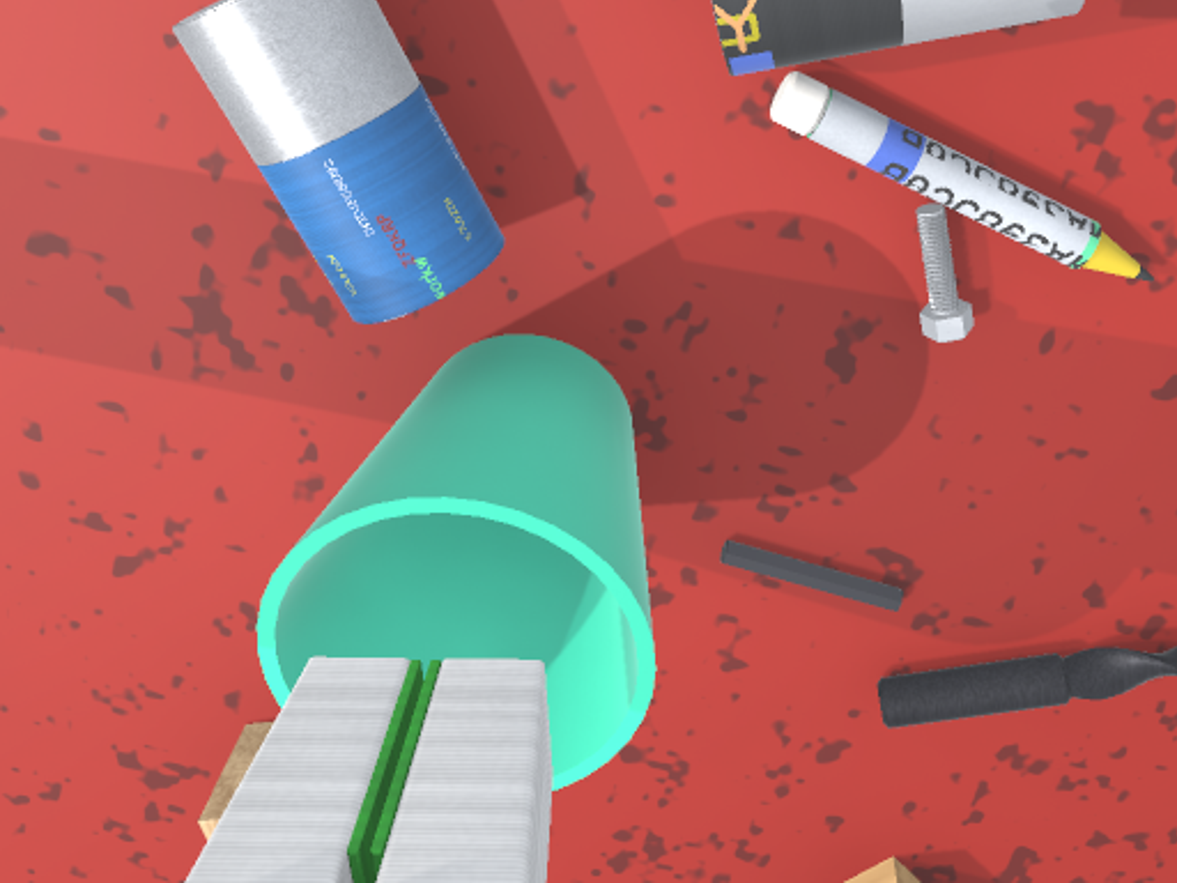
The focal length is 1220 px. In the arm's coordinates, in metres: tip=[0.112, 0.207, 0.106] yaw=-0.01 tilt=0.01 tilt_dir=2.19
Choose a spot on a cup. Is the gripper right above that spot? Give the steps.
Cup: pixel (483, 578)
Where the gripper would land: (600, 179)
Gap right in the picture ≈ -0.025 m
Gap up in the picture ≈ -0.081 m
Picture right, in the arm's axes = (cos(yaw), sin(yaw)) = (cos(-0.01), sin(-0.01)) = (1.000, -0.010)
Picture up, in the arm's axes = (-sin(yaw), cos(yaw)) = (0.010, 1.000)
Move = gap right · picture right + gap up · picture up = -0.025 · (1.000, -0.010) + (-0.081) · (0.010, 1.000) = (-0.026, -0.081) m
Goal = tip + move = (0.112, 0.207) + (-0.026, -0.081) = (0.086, 0.126) m
Distance to move = √((-0.026)² + (-0.081)²) = 0.085 m
Lined up (within 0.02 m)? 0.085 ≥ 0.02, so no
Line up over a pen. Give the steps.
Pen: pixel (948, 175)
Where the gripper would land: (600, 179)
Gap right in the picture ≈ 0.068 m
Gap up in the picture ≈ 0.006 m
Picture right, in the arm's axes = (cos(yaw), sin(yaw)) = (cos(-0.01), sin(-0.01)) = (1.000, -0.010)
Picture up, in the arm's axes = (-sin(yaw), cos(yaw)) = (0.010, 1.000)
Move = gap right · picture right + gap up · picture up = 0.068 · (1.000, -0.010) + 0.006 · (0.010, 1.000) = (0.068, 0.005) m
Goal = tip + move = (0.112, 0.207) + (0.068, 0.005) = (0.180, 0.212) m
Distance to move = √(0.068² + 0.005²) = 0.068 m
Lined up already (within 0.02 m)? 0.068 ≥ 0.02, so no
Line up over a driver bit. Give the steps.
Driver bit: pixel (812, 576)
Where the gripper would land: (600, 179)
Gap right in the picture ≈ 0.047 m
Gap up in the picture ≈ -0.096 m
Picture right, in the arm's axes = (cos(yaw), sin(yaw)) = (cos(-0.01), sin(-0.01)) = (1.000, -0.010)
Picture up, in the arm's axes = (-sin(yaw), cos(yaw)) = (0.010, 1.000)
Move = gap right · picture right + gap up · picture up = 0.047 · (1.000, -0.010) + (-0.096) · (0.010, 1.000) = (0.046, -0.096) m
Goal = tip + move = (0.112, 0.207) + (0.046, -0.096) = (0.158, 0.111) m
Distance to move = √(0.046² + (-0.096)²) = 0.106 m
Lined up already (within 0.02 m)? 0.106 ≥ 0.02, so no
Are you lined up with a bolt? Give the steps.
Bolt: pixel (941, 281)
Where the gripper would land: (600, 179)
Gap right in the picture ≈ 0.069 m
Gap up in the picture ≈ -0.018 m
Picture right, in the arm's axes = (cos(yaw), sin(yaw)) = (cos(-0.01), sin(-0.01)) = (1.000, -0.010)
Picture up, in the arm's axes = (-sin(yaw), cos(yaw)) = (0.010, 1.000)
Move = gap right · picture right + gap up · picture up = 0.069 · (1.000, -0.010) + (-0.018) · (0.010, 1.000) = (0.069, -0.019) m
Goal = tip + move = (0.112, 0.207) + (0.069, -0.019) = (0.181, 0.188) m
Distance to move = √(0.069² + (-0.019)²) = 0.072 m
Lined up (within 0.02 m)? 0.072 ≥ 0.02, so no
